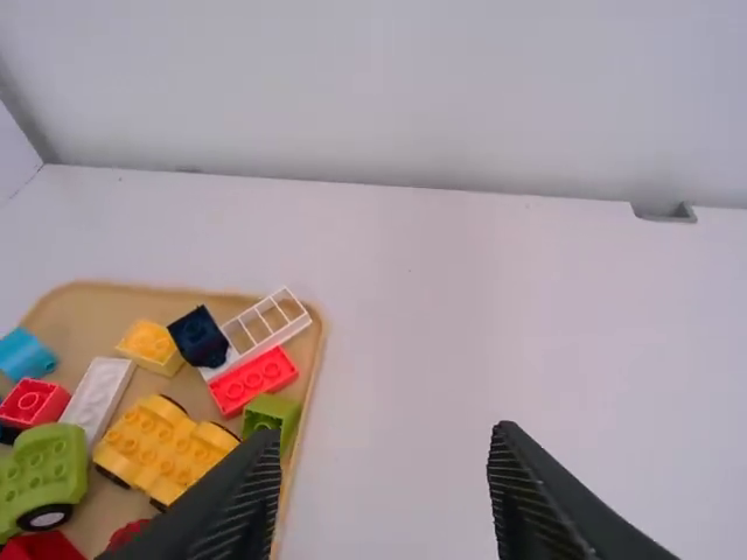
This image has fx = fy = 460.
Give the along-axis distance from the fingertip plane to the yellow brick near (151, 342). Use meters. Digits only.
0.240
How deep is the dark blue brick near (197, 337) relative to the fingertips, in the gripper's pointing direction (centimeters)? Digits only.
21.4
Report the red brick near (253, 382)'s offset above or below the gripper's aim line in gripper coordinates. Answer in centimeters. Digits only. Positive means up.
-15.1
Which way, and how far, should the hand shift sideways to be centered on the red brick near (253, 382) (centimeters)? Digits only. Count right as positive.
-10.1
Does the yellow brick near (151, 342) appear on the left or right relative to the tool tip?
left
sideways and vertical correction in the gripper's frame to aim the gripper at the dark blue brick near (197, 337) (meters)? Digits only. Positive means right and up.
[-0.138, -0.110]
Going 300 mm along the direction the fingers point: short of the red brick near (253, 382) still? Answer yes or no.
No
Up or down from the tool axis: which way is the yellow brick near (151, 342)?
down
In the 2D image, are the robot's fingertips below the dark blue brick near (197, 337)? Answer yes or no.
Yes
